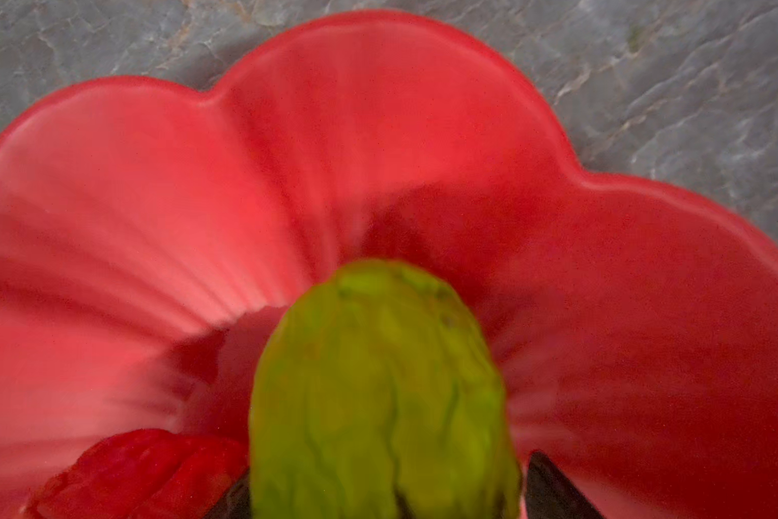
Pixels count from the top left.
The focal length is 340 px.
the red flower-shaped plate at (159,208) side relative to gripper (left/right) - Left.
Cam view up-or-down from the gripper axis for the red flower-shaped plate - Up.
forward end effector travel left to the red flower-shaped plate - 4.1 centimeters.
